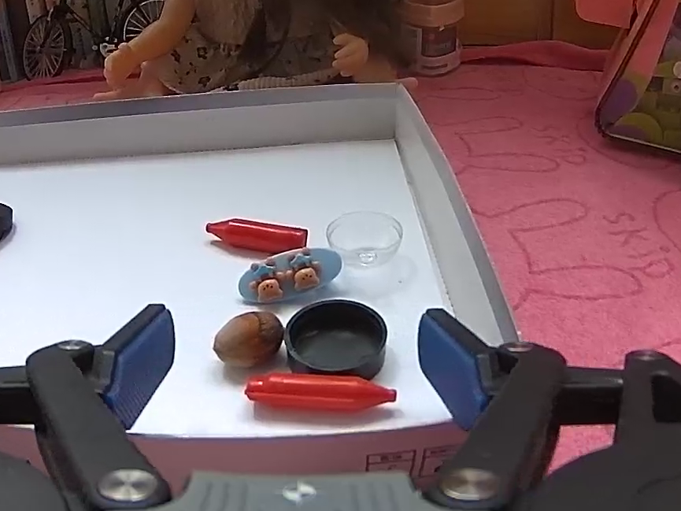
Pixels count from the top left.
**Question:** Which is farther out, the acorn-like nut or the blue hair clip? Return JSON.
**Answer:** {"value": "blue hair clip"}

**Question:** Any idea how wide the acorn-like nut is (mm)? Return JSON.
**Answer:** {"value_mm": 22}

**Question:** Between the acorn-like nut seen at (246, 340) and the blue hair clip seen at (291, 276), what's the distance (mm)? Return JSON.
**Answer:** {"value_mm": 38}

